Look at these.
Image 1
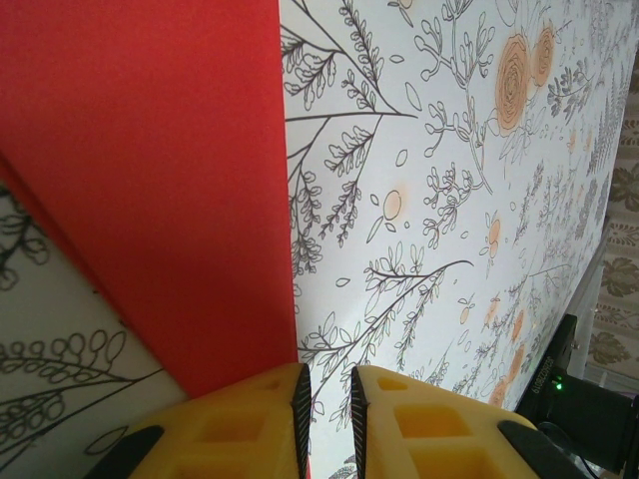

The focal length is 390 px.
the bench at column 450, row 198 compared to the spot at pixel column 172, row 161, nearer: spot at pixel column 172, row 161
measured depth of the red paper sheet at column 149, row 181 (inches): 2
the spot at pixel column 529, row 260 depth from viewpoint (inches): 10
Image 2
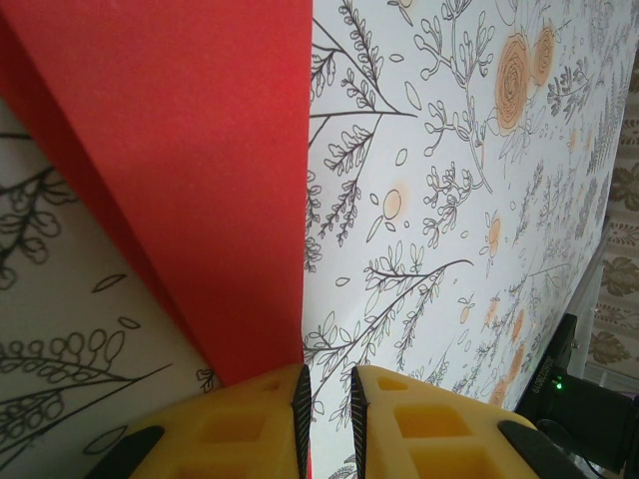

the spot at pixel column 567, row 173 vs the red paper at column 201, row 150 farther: spot at pixel column 567, row 173
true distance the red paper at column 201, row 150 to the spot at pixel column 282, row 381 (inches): 2
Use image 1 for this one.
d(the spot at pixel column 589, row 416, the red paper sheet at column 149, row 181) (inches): 15
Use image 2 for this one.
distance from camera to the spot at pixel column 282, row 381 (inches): 3
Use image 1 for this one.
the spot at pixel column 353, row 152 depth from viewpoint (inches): 4
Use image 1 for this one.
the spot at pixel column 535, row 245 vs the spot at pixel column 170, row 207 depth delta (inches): 7
